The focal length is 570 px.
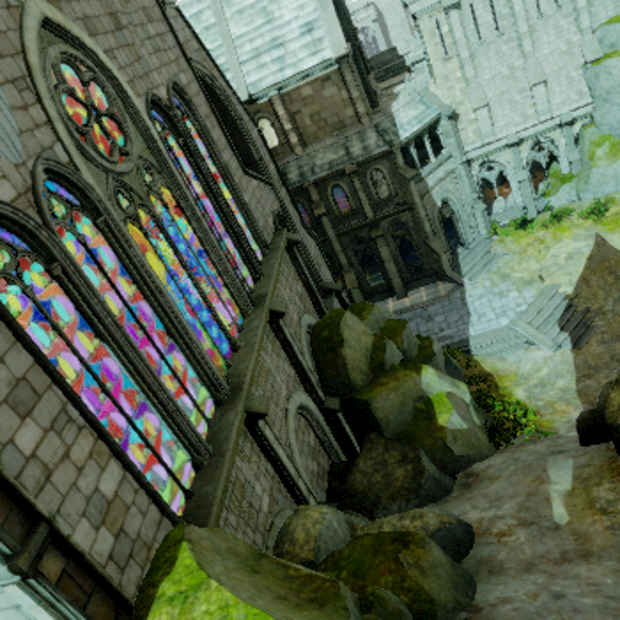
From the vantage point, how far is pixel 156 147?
1579 centimetres

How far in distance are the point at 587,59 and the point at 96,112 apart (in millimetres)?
29309

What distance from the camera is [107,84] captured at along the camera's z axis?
1440 cm

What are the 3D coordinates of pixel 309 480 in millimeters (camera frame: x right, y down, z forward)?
(-20, 5462, 18063)

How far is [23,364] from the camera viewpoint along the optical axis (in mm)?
8774

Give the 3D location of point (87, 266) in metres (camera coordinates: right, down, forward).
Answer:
(-9.44, -1.84, 24.32)

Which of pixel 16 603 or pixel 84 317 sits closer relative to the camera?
pixel 16 603

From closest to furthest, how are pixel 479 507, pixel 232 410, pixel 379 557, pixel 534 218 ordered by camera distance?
pixel 379 557 → pixel 232 410 → pixel 479 507 → pixel 534 218

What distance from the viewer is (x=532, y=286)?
104ft

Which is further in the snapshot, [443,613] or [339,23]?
[339,23]

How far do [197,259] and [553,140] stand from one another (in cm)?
2762

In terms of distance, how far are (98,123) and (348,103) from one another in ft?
70.2

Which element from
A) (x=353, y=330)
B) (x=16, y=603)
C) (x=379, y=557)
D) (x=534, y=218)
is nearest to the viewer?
(x=16, y=603)

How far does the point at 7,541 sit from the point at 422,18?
33.1m

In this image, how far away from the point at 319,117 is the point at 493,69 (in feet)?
35.0

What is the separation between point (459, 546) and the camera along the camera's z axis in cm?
1319

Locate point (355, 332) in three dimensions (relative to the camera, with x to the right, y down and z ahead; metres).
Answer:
(1.82, 0.89, 22.65)

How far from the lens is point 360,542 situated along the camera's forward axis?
1109cm

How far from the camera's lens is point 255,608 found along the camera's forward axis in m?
6.88

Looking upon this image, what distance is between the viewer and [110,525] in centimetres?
935

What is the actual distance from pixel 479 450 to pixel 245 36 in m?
26.0

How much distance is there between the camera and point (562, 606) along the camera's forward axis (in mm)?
9445
